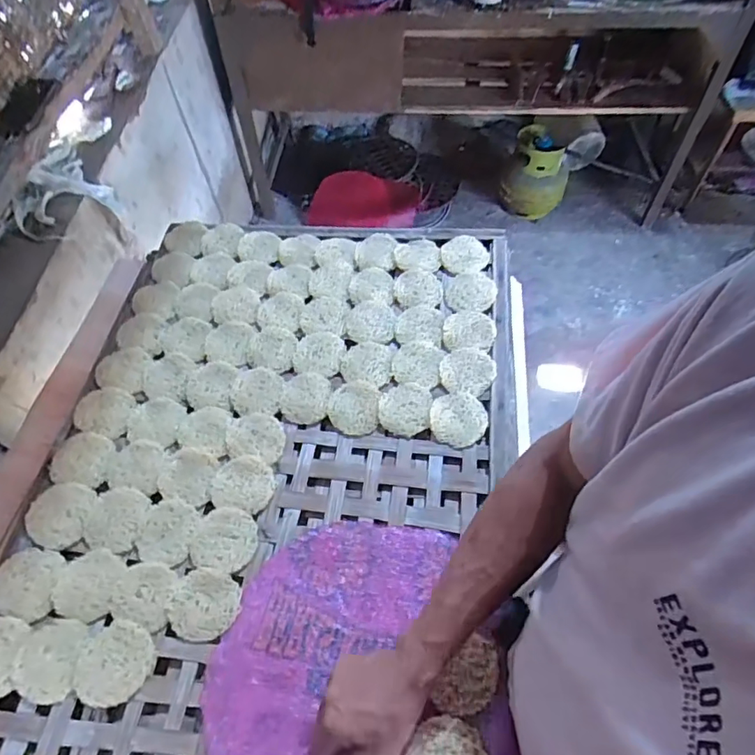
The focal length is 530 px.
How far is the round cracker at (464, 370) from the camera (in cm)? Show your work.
Edge pixels: (439, 373), (496, 373)
Real size: about 8.2 cm
Size in the image = 496 - 439 = 57 px
Distance = focal length * real size / size in the image = 530 * 8.2 / 57 = 76.2 cm
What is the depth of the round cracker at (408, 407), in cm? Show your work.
Edge pixels: (378, 403), (432, 403)
Real size: about 7.5 cm
Size in the image = 432 - 378 = 54 px
Distance = focal length * real size / size in the image = 530 * 7.5 / 54 = 73.6 cm
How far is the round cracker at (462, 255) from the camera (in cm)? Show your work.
Edge pixels: (440, 255), (490, 255)
Real size: about 8.2 cm
Size in the image = 490 - 440 = 50 px
Distance = focal length * real size / size in the image = 530 * 8.2 / 50 = 86.9 cm
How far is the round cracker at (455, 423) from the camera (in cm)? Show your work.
Edge pixels: (429, 420), (488, 420)
Real size: about 8.0 cm
Size in the image = 488 - 429 = 59 px
Distance = focal length * real size / size in the image = 530 * 8.0 / 59 = 71.9 cm
